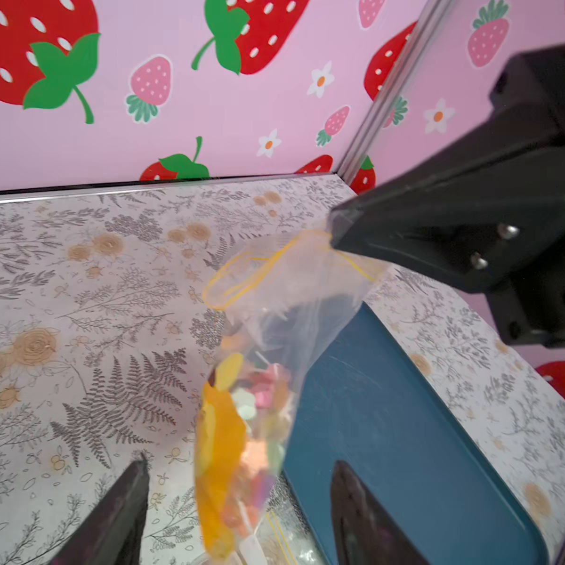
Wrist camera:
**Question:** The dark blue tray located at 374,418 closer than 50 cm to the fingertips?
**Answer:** Yep.

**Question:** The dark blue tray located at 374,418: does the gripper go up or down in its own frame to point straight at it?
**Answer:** Down.

